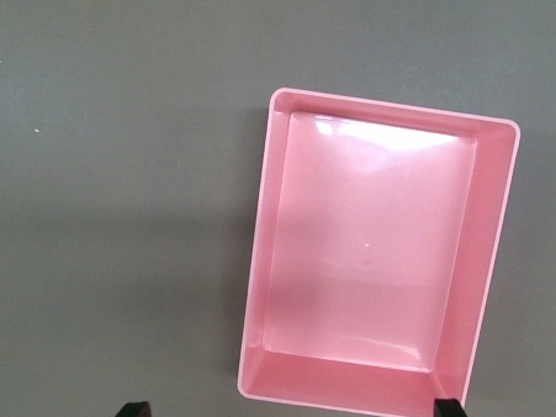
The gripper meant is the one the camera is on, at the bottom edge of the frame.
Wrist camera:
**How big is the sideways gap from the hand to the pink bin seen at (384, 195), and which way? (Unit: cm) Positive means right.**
+8.4

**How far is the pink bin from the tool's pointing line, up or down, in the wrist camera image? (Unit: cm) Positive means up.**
+5.8

